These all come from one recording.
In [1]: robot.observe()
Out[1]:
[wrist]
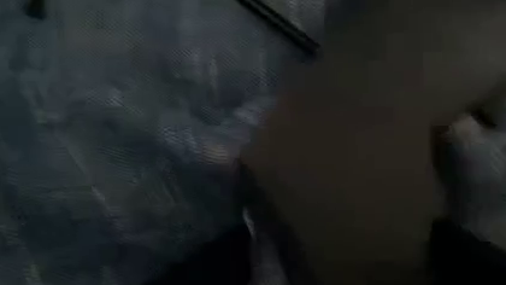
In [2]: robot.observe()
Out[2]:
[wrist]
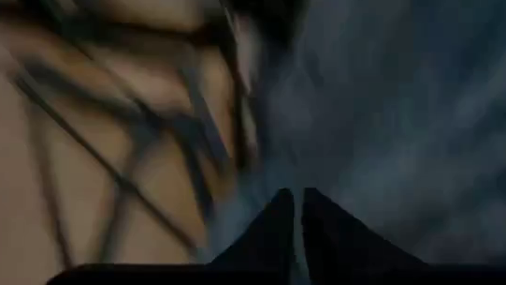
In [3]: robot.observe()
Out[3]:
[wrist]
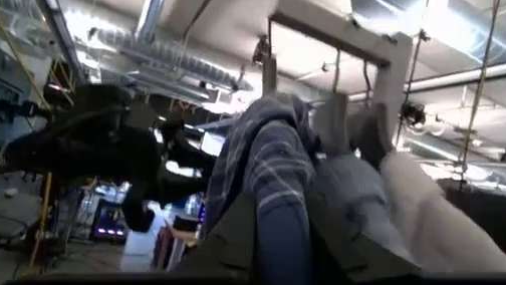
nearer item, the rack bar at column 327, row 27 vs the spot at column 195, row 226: the rack bar at column 327, row 27
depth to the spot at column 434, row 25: 2311mm
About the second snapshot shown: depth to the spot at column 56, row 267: 317mm
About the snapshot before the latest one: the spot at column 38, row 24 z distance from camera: 501mm
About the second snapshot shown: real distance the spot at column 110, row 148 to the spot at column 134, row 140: 31mm
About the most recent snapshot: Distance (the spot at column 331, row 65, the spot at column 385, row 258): 4158mm
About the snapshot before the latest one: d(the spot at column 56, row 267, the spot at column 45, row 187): 98mm
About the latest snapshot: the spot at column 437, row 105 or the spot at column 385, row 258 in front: the spot at column 385, row 258
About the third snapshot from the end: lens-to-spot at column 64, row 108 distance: 117mm
